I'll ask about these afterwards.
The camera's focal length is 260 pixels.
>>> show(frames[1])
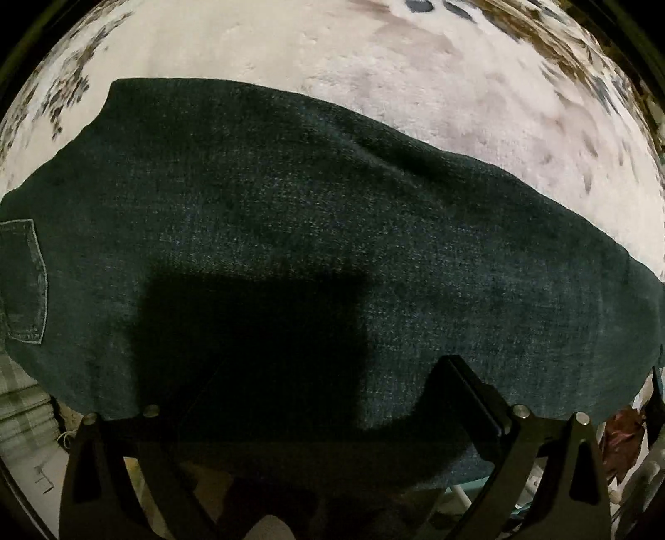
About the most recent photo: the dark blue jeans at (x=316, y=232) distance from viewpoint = 4.6 inches
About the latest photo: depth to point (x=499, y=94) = 7.8 inches
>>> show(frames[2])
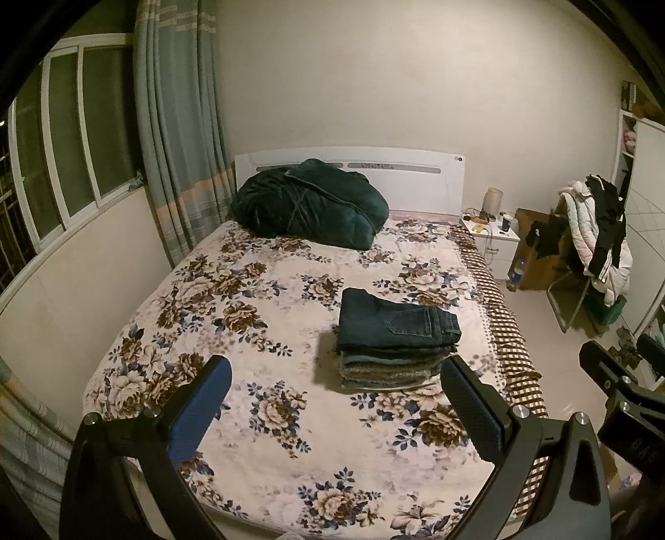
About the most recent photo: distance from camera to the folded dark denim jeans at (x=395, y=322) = 25.0 inches
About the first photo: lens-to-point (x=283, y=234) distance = 4.5 inches
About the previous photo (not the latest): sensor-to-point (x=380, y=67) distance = 7.5 inches
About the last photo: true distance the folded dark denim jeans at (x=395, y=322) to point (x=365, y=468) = 15.1 inches
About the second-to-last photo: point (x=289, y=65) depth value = 7.3 inches
